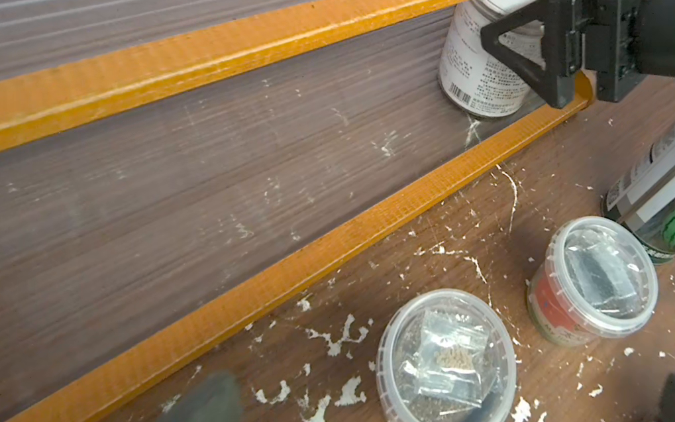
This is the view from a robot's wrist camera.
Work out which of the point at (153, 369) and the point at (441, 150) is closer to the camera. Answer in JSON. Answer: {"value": "point at (153, 369)"}
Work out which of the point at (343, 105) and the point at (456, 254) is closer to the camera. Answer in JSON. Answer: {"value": "point at (456, 254)"}
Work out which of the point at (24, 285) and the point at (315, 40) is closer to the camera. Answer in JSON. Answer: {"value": "point at (315, 40)"}
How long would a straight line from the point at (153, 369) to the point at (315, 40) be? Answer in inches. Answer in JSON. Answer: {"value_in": 6.8}
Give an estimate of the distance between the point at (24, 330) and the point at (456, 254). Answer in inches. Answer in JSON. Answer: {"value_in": 9.6}
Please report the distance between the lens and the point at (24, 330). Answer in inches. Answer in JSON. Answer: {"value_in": 11.3}
